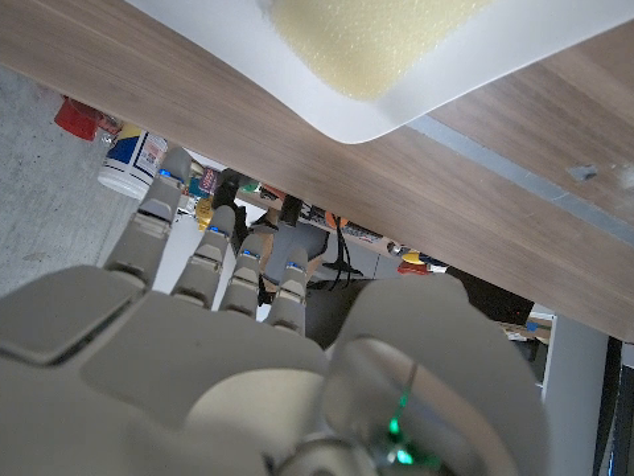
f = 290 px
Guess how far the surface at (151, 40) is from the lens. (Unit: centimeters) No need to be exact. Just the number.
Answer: 22
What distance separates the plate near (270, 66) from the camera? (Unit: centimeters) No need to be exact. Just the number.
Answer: 19
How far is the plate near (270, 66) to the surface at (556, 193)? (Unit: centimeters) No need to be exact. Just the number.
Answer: 25
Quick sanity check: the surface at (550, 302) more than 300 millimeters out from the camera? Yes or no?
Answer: yes
